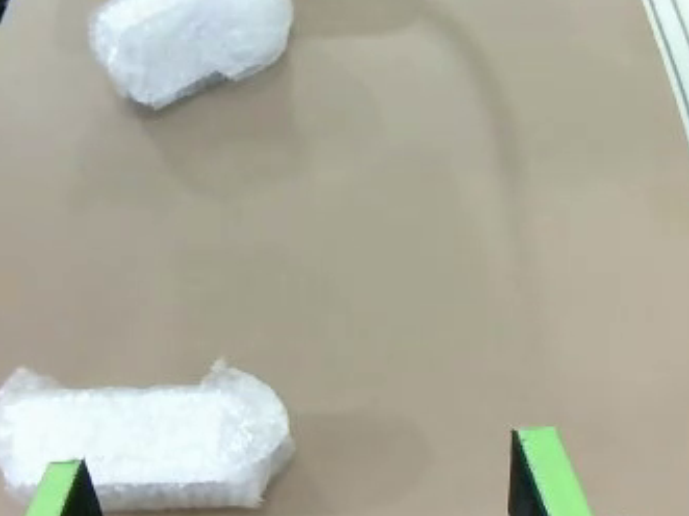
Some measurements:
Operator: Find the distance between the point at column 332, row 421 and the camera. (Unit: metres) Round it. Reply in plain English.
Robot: The point at column 332, row 421 lies at roughly 0.45 metres from the camera.
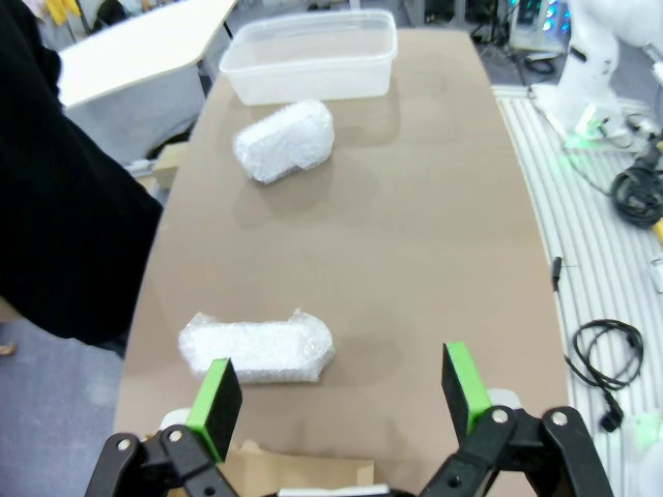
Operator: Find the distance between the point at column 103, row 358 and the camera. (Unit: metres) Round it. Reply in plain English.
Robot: The point at column 103, row 358 lies at roughly 1.48 metres from the camera.
